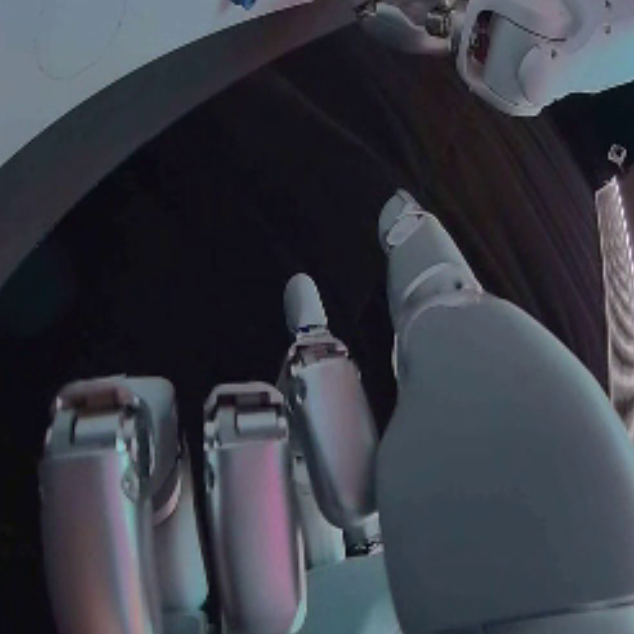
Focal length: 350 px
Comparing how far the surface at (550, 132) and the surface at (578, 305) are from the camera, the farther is the surface at (550, 132).
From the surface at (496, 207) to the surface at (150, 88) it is 1.37 m.
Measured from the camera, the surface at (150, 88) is 0.26 m away.
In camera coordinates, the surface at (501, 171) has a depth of 1.42 m.
